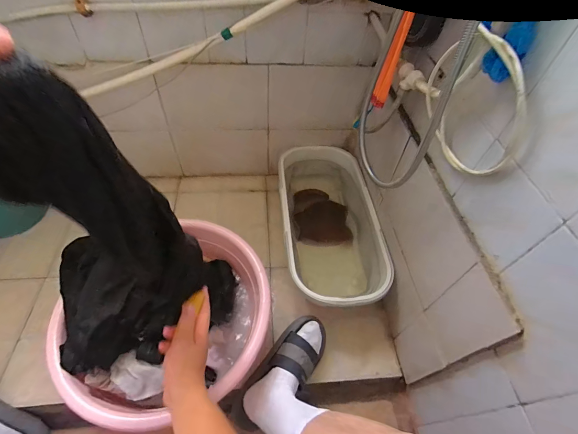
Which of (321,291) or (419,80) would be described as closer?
(419,80)

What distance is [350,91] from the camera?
0.856 meters

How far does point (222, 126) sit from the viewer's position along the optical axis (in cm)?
92.9

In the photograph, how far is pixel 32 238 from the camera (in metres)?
0.913

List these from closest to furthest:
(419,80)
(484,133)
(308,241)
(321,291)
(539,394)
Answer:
1. (539,394)
2. (484,133)
3. (419,80)
4. (321,291)
5. (308,241)

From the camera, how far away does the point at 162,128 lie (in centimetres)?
90.1

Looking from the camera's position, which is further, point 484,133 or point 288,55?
point 288,55

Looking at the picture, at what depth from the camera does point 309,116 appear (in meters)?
0.908

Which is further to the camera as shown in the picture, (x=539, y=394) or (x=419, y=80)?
(x=419, y=80)

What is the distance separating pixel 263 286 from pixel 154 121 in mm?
588

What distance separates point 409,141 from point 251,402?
63.4 centimetres

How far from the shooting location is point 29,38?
0.689 metres

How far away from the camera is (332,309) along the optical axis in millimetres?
792

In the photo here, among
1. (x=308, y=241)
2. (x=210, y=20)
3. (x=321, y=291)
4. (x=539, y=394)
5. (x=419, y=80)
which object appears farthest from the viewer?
(x=308, y=241)

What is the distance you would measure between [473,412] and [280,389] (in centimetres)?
33.5

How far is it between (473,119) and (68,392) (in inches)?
32.02

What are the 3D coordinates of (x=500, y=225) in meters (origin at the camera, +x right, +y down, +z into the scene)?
(0.297, 0.012, 0.425)

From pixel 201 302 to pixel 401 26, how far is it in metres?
0.568

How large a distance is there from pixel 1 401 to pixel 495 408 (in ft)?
2.968

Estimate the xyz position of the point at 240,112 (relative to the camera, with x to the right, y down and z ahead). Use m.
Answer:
(-0.145, -0.309, 0.896)

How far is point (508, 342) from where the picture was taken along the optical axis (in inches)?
16.65

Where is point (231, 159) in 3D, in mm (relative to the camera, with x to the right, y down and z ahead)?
(-195, -195, 1020)

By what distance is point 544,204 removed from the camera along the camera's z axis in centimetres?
36.4
